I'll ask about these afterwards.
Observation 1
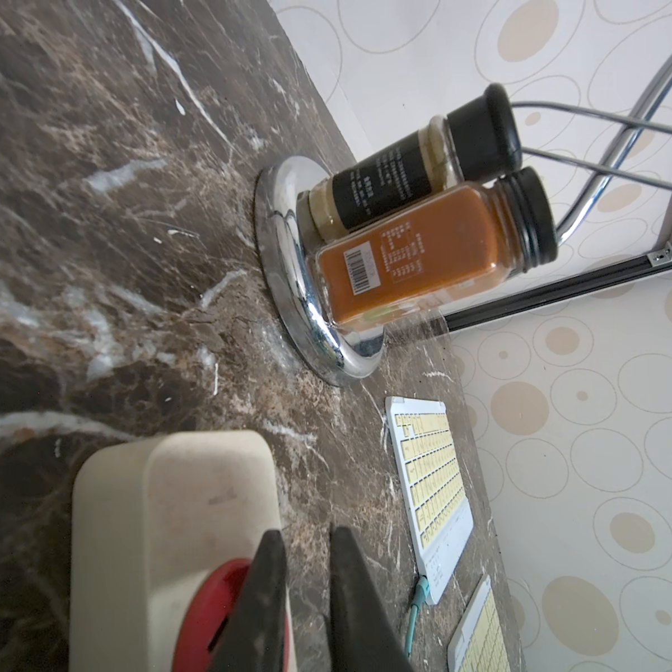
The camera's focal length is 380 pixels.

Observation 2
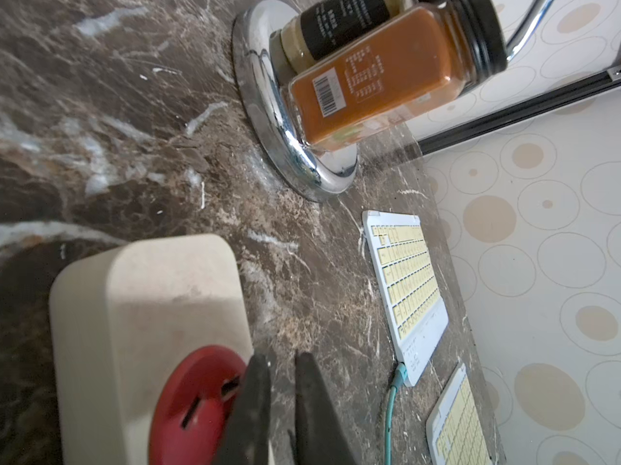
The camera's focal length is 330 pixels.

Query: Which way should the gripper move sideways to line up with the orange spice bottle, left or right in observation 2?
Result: Right.
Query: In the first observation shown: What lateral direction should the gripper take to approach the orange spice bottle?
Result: Right.
